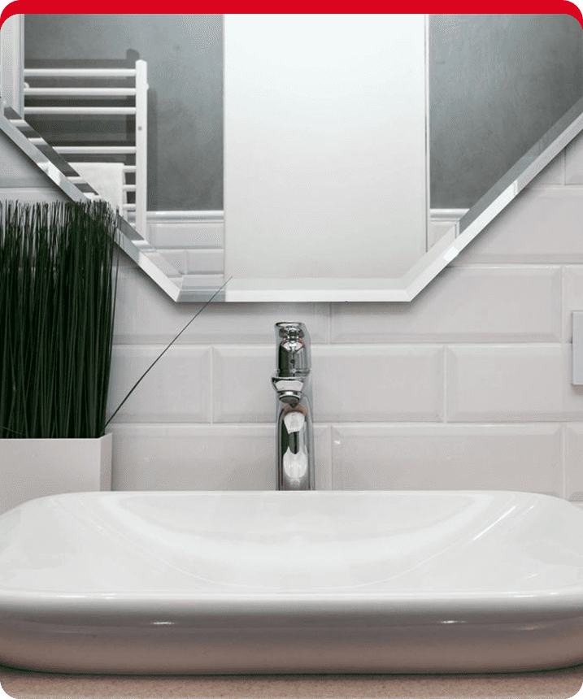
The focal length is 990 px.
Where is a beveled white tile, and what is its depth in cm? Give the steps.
Position in the image: (447, 457)
Edges: (332, 457), (561, 458)
Size in pixels = √((561 - 332)² + (458 - 457)²) = 229 px
Real size ≈ 29.5 cm
Distance from the camera = focal length · real size / size in pixels = 990 · 29.5 / 229 = 127.5 cm
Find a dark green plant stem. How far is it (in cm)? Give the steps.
Position in the image: (167, 349)
Edges: (105, 424), (230, 276)
Size in pixels = √((230 - 105)² + (424 - 276)²) = 194 px
Real size ≈ 25.1 cm
Distance from the camera = focal length · real size / size in pixels = 990 · 25.1 / 194 = 128.1 cm
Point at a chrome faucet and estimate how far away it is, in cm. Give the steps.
Position in the image: (294, 408)
Edges: (291, 323), (296, 489)
Size in pixels = √((296 - 291)² + (489 - 323)²) = 166 px
Real size ≈ 19.6 cm
Distance from the camera = focal length · real size / size in pixels = 990 · 19.6 / 166 = 116.9 cm
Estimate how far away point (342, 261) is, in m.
1.28
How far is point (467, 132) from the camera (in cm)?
128.4
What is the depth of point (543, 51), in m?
1.29
